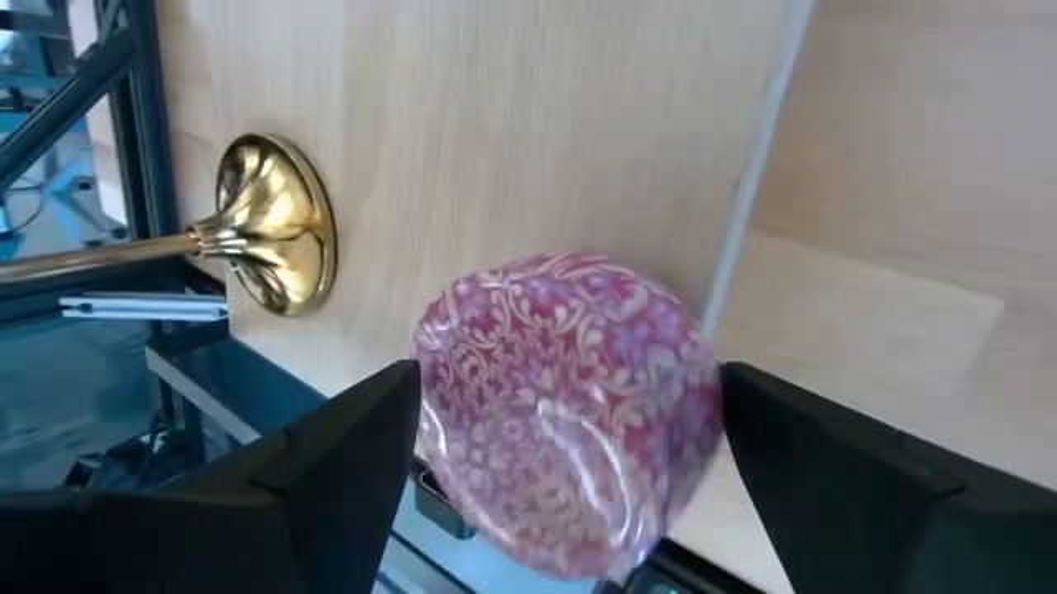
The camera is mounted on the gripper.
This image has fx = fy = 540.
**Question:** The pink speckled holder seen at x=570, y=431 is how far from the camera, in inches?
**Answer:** about 4 in

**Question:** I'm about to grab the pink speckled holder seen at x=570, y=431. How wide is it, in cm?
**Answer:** about 6 cm

